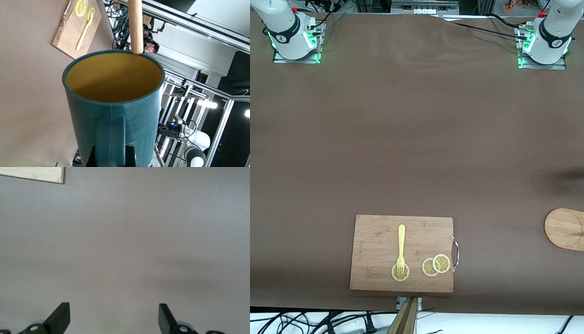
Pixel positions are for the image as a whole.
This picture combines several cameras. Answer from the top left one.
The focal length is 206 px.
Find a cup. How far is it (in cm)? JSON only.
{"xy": [113, 104], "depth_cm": 13.4}
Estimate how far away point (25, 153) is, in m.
0.75
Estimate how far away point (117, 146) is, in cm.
12.3
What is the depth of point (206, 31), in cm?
71.6
